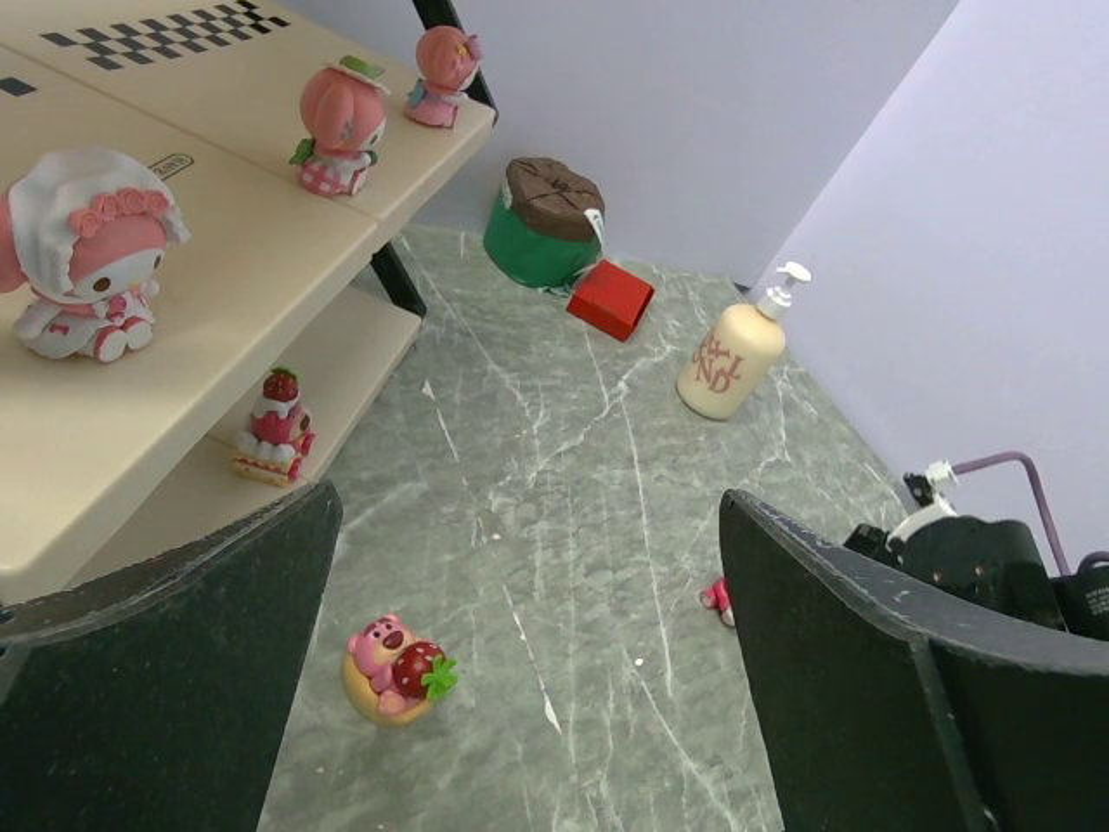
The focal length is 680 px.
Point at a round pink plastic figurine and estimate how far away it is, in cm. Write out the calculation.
Location: (340, 99)
Edge pixels: (328, 196), (352, 56)
Size in pixels = sqrt((352 - 328)**2 + (196 - 56)**2) = 142 px
Real size ~ 6.4 cm
Distance = focal length * real size / size in pixels = 680 * 6.4 / 142 = 30.6 cm
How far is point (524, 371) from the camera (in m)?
0.700
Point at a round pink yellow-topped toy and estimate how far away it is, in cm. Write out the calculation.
Location: (399, 671)
Edge pixels: (355, 635), (428, 708)
Size in pixels = sqrt((428 - 355)**2 + (708 - 635)**2) = 103 px
Real size ~ 6.1 cm
Distance = focal length * real size / size in pixels = 680 * 6.1 / 103 = 40.3 cm
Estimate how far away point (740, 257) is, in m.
1.077
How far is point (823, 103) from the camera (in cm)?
89.9
